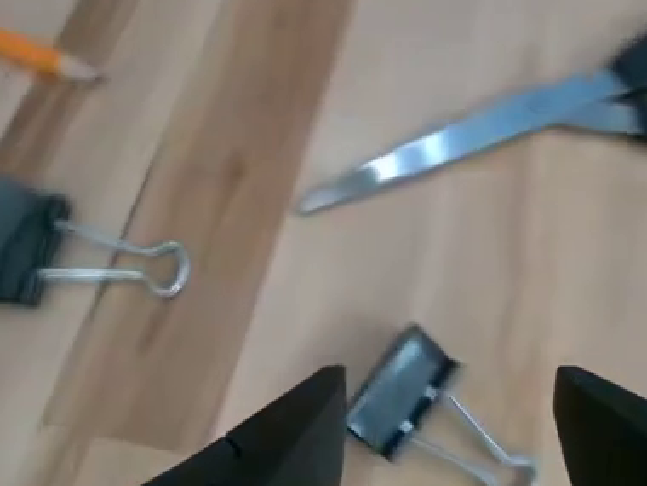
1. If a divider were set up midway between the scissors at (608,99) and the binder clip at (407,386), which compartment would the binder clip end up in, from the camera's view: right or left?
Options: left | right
left
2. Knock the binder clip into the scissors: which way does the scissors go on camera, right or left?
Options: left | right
right
